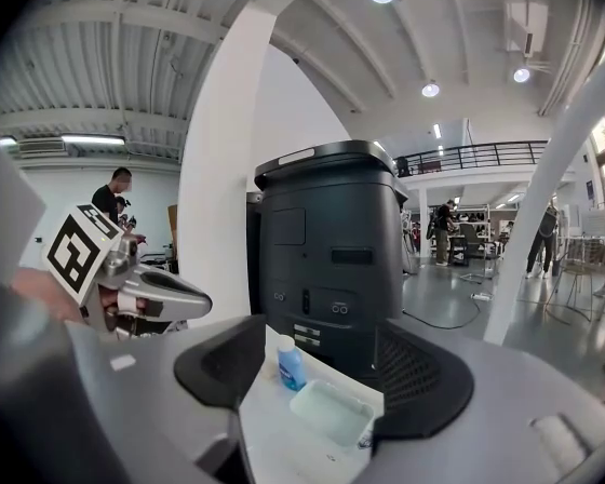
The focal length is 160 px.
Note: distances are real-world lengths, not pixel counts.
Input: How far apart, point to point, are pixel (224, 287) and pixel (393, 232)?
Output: 597 millimetres.
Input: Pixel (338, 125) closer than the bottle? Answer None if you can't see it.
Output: Nope.
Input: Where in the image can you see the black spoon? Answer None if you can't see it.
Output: None
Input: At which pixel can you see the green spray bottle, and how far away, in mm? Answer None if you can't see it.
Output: None
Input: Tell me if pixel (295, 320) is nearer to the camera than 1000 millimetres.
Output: Yep.
